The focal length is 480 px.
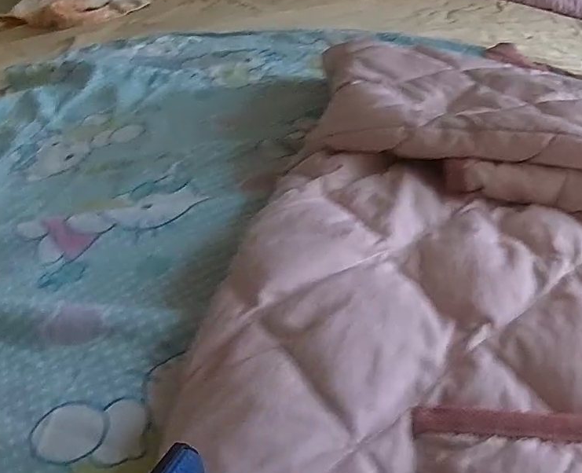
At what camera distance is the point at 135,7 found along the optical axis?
0.837 meters

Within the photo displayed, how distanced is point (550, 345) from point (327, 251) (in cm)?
10.5

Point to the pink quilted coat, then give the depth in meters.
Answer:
(477, 383), 0.162 meters

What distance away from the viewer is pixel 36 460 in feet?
0.542

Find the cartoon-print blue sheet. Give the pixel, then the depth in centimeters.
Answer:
(30, 258), 25.9 centimeters

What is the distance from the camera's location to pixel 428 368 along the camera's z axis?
0.168 m

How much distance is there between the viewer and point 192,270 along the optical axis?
9.84 inches

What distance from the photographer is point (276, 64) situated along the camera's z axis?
50.0cm

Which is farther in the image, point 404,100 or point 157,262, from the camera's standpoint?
point 404,100

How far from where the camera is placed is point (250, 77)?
47.2 centimetres

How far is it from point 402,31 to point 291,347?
61.6 cm

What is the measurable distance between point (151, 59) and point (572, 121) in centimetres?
45.5

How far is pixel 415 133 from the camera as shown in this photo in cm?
27.6

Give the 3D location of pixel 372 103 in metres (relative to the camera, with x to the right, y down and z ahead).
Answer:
(0.048, -0.085, 0.297)

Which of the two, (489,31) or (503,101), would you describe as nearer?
(503,101)

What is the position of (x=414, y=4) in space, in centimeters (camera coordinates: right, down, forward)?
(21.4, -46.4, 85.5)

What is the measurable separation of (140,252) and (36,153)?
0.211m

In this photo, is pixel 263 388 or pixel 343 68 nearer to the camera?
pixel 263 388

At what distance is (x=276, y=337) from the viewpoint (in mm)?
179
